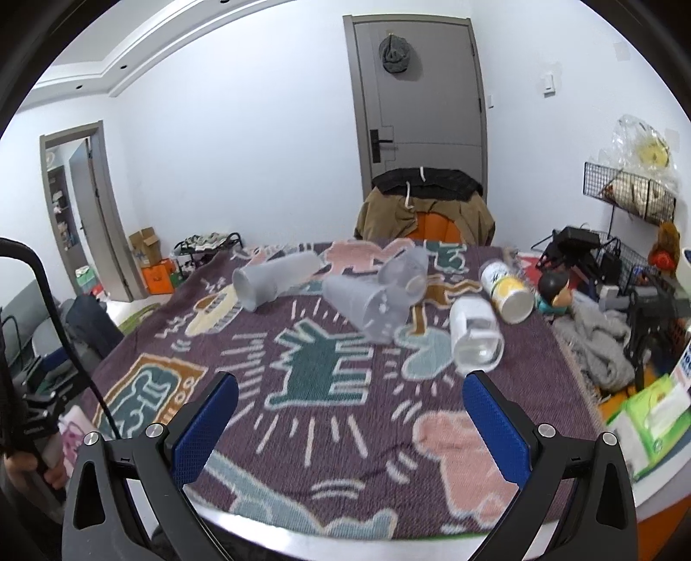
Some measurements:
Between the point at [277, 390] and the point at [366, 202], the more distant from the lens is the point at [366, 202].
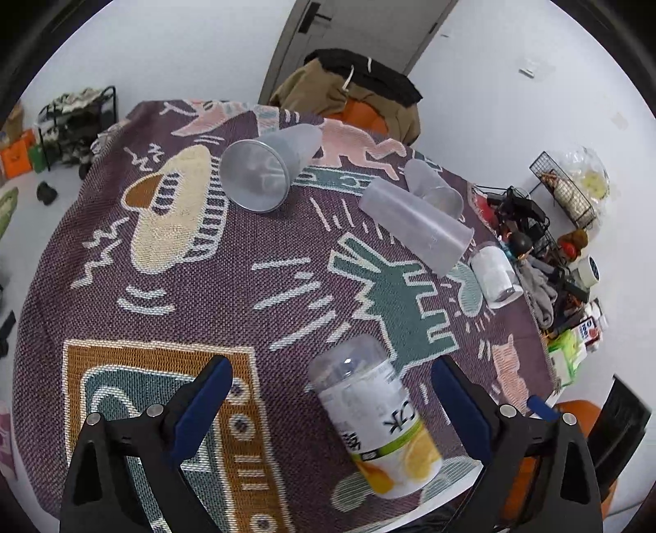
Between the point at [384, 320] and the point at [374, 368], the more distant from the lens is the point at [384, 320].
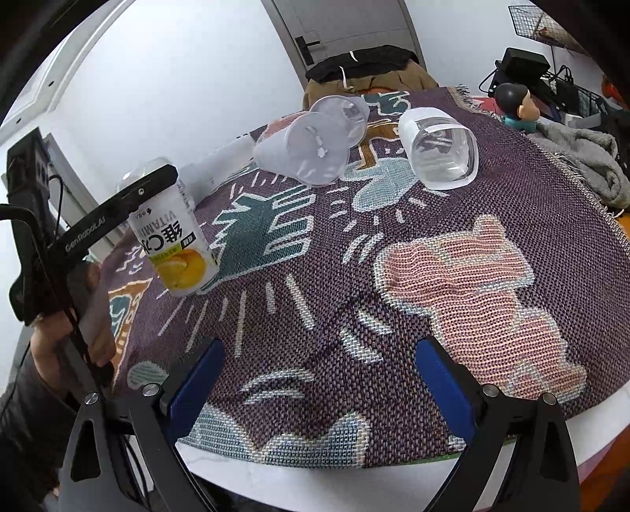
Between the point at [441, 324] and the point at [245, 70], the more distant from the lens is the point at [245, 70].
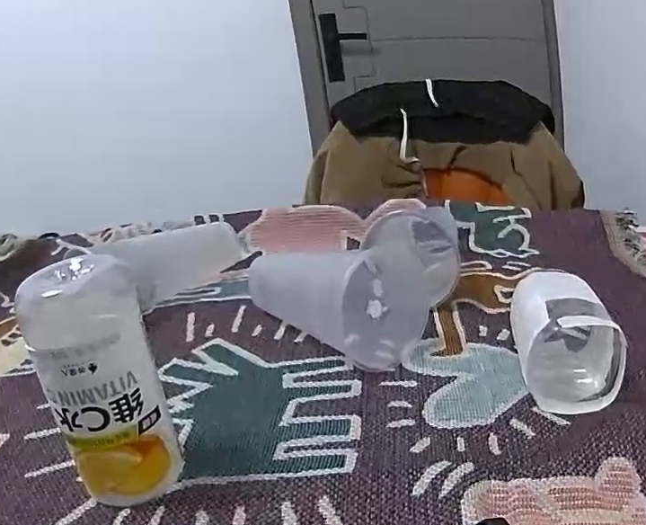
Between the point at [136, 202] and the point at [84, 378], the more distant from the lens is the point at [136, 202].
